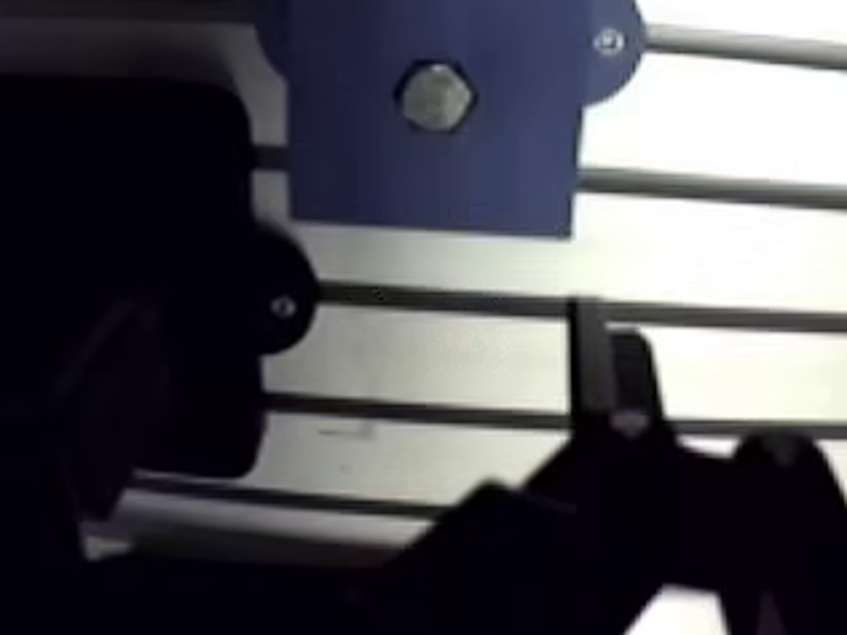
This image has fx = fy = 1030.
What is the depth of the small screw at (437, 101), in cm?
25.8
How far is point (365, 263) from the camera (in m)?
0.351
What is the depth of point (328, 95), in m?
0.248
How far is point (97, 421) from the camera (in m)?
0.139
